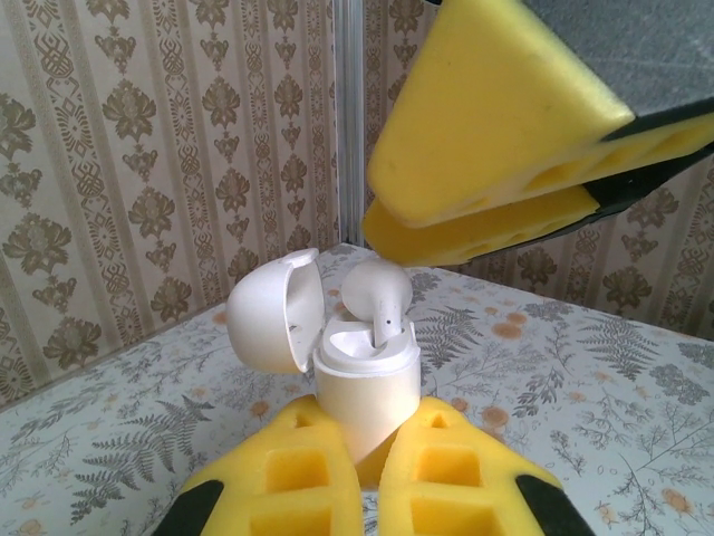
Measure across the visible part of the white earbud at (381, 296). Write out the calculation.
Actual size ≈ 1.6 cm
Edge pixels: (355, 316), (408, 277)
Size in the image = √((408 - 355)² + (316 - 277)²) = 66 px
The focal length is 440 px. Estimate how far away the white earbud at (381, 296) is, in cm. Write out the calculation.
Distance from the camera = focal length · actual size / size in the image = 440 · 1.6 / 66 = 10.7 cm
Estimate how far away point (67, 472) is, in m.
0.402
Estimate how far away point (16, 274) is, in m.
0.491
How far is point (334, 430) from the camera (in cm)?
8.4
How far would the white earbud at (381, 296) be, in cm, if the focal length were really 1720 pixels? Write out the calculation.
Distance from the camera = focal length · actual size / size in the image = 1720 · 1.6 / 66 = 41.7 cm
